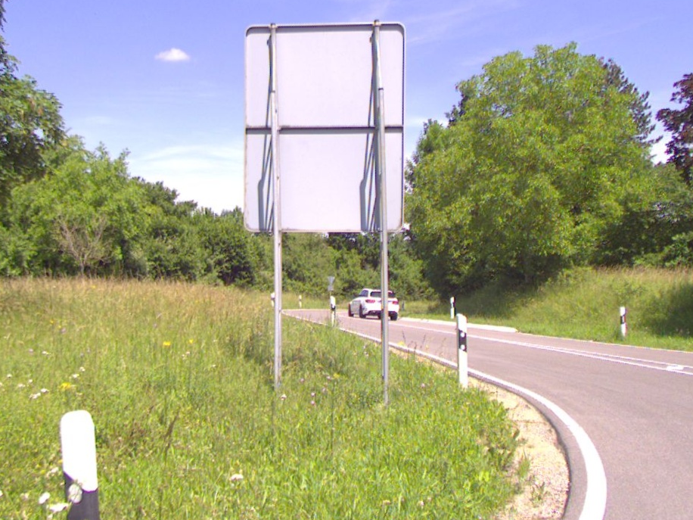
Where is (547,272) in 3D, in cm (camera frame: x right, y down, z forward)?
(945, 59, 3703)

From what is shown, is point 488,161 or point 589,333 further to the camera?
point 488,161

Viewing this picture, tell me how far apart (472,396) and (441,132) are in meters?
43.4

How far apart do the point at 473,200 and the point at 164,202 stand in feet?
118

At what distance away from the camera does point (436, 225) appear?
43924mm

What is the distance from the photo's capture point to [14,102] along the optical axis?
14011 millimetres

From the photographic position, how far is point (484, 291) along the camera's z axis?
43.2 metres

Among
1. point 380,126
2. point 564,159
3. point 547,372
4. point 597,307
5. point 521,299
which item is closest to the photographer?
point 380,126

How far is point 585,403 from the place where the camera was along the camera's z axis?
9.20 m

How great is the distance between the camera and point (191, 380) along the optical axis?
7.83 metres

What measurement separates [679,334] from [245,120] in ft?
61.5

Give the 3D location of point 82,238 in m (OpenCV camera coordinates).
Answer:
(-15.07, -1.23, 41.59)

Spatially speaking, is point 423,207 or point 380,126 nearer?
point 380,126

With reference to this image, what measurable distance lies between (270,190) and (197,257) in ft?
148

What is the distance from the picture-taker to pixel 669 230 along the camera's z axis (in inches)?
1872

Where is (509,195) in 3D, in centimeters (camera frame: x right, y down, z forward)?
(694, -268, 3346)

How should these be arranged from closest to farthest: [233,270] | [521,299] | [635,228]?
[521,299]
[635,228]
[233,270]

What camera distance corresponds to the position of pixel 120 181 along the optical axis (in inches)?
1847

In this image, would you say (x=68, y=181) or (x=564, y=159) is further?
(x=68, y=181)

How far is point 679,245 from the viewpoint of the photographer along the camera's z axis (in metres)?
45.2

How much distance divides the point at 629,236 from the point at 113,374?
149ft

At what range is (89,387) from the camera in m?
6.44

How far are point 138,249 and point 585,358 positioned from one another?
38534mm
